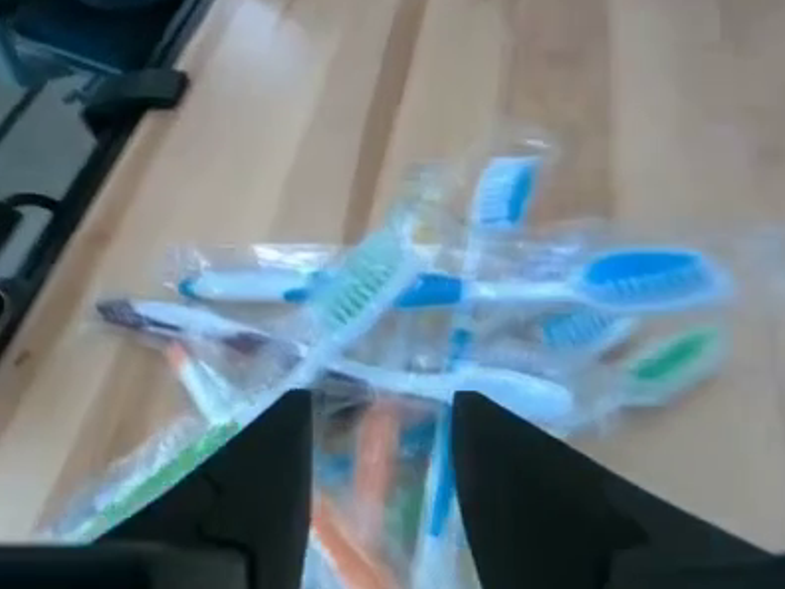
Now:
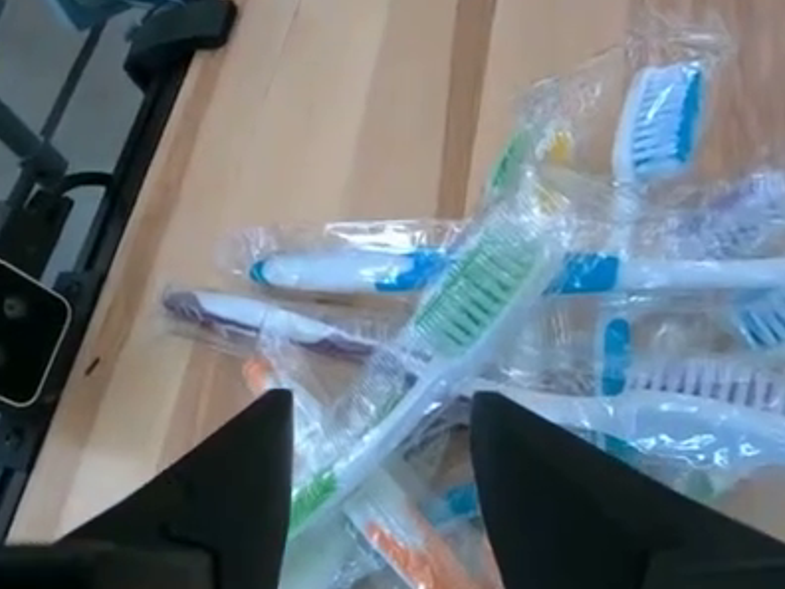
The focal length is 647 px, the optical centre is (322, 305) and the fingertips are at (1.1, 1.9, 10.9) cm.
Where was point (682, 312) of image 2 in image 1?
[507, 325]
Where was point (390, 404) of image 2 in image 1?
[279, 378]
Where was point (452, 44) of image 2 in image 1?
[364, 126]
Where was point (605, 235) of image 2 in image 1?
[456, 262]
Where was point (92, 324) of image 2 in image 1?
[24, 323]
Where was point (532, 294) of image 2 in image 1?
[395, 295]
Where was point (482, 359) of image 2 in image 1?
[355, 346]
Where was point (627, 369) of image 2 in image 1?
[460, 360]
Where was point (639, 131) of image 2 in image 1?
[486, 200]
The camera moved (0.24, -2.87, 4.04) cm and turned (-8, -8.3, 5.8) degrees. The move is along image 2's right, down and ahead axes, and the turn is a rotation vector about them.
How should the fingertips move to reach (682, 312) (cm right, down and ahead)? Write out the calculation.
Match in image 1: (507, 325)
Lens distortion: small
With the camera's turn undone = (507, 325) rotated by (8, 8.3, -5.8) degrees = (612, 208)
Disparity in y = 208 - 312 = -104 px
Pixels from centre = 208 - 305 = -97 px
Depth = (focal length * move down - pixels from centre * move ahead) / disparity = (647 * (-2.87) - (-97) * 4.04) / (-104) = (-1856.89 - (-391.88)) / (-104) = -1465.01 / (-104) = 14.1 cm
Right of the camera = (x - centre x) * depth / focal length = (682 - 322) * 14.1 / 647 = 7.8 cm
Down from the camera = (y - centre y) * depth / focal length = (312 - 305) * 14.1 / 647 = 0.2 cm
From the fingertips = (right, down, depth) - fingertips = (7.8, 0.2, 14.1) - (1.1, 1.9, 10.9) = (6.7, -1.7, 3.2) cm
Between the fingers? no
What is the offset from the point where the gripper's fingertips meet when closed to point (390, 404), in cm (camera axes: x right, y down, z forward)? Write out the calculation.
Match in image 1: (279, 378)
Lens distortion: small
With the camera's turn undone = (279, 378) rotated by (8, 8.3, -5.8) degrees = (376, 287)
Disparity in y = 287 - 404 = -117 px
Pixels from centre = 287 - 305 = -18 px
Depth = (focal length * move down - pixels from centre * move ahead) / disparity = (647 * (-2.87) - (-18) * 4.04) / (-117) = (-1856.89 - (-72.72)) / (-117) = -1784.17 / (-117) = 15.2 cm
Right of the camera = (x - centre x) * depth / focal length = (390 - 322) * 15.2 / 647 = 1.6 cm
Down from the camera = (y - centre y) * depth / focal length = (404 - 305) * 15.2 / 647 = 2.3 cm
From the fingertips = (right, down, depth) - fingertips = (1.6, 2.3, 15.2) - (1.1, 1.9, 10.9) = (0.5, 0.4, 4.3) cm
Between the fingers? no
